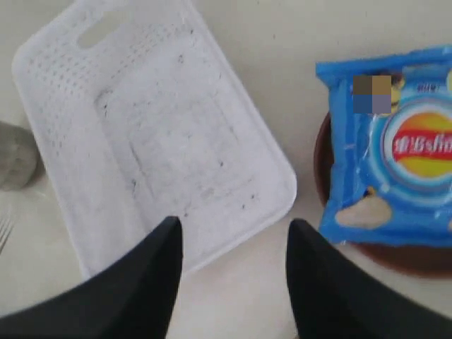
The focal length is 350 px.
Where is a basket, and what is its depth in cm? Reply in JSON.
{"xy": [155, 140], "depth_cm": 32.9}
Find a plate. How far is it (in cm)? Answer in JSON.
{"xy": [395, 258], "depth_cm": 24.5}
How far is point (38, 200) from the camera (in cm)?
35.7
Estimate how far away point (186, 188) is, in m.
0.311
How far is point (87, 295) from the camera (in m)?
0.068
